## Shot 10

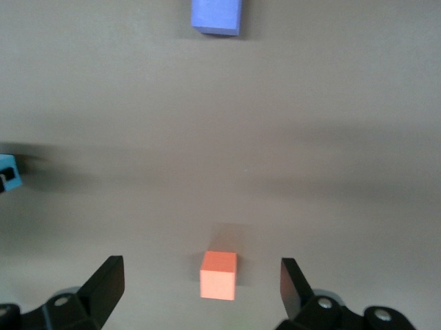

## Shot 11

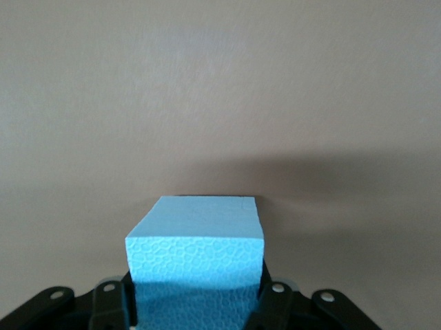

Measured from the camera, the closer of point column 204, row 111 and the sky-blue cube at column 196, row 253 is the sky-blue cube at column 196, row 253.
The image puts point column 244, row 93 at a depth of 6.8 inches.
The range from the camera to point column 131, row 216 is 7.5 inches.
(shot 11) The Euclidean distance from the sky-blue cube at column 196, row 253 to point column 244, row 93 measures 4.1 inches.
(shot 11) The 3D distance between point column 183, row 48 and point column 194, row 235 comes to 4.7 inches.
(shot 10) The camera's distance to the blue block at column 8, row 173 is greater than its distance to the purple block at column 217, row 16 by 5.4 inches.
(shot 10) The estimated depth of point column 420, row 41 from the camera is 14.8 inches.
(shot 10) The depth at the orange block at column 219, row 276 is 18.9 inches.
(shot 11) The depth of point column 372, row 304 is 7.2 inches.
